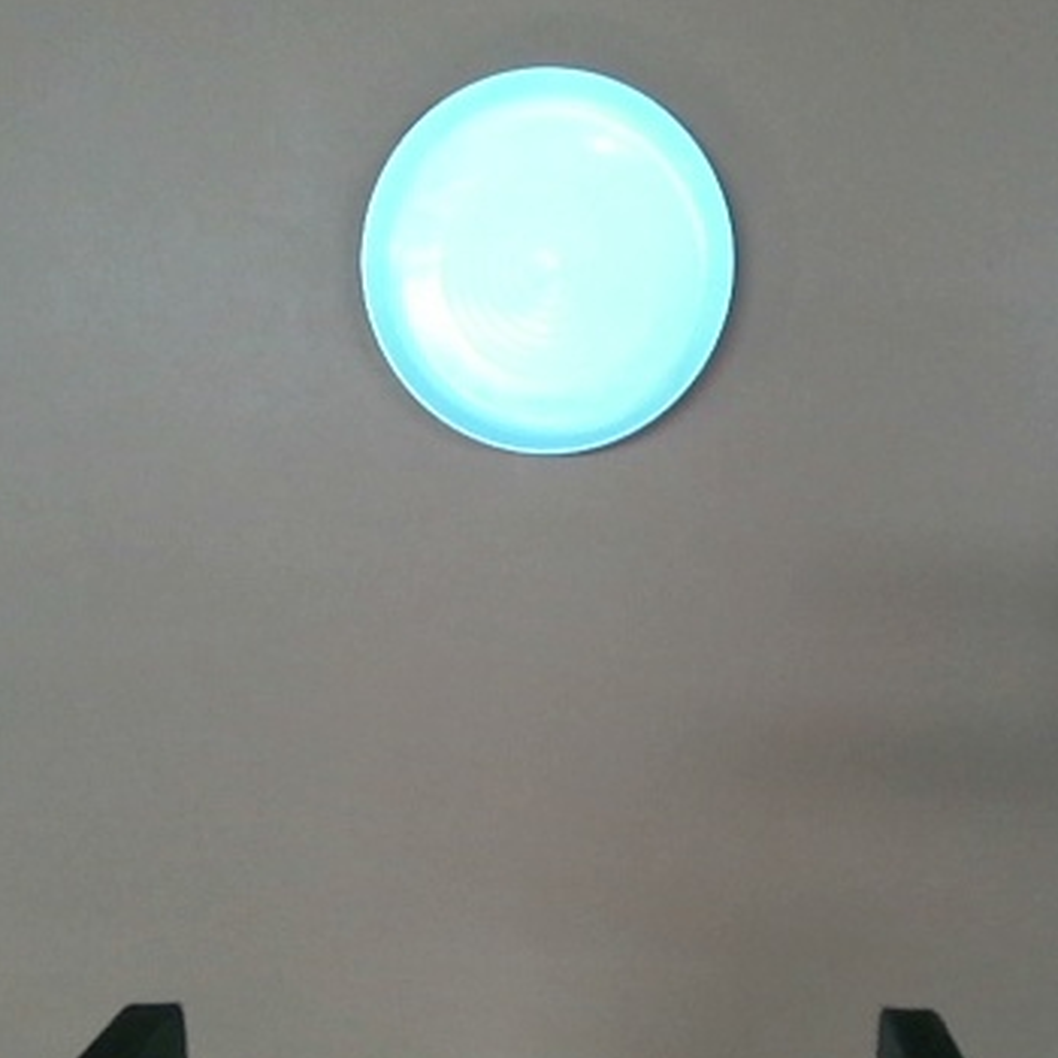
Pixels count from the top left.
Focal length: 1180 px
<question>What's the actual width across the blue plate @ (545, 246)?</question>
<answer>approx. 18.4 centimetres</answer>
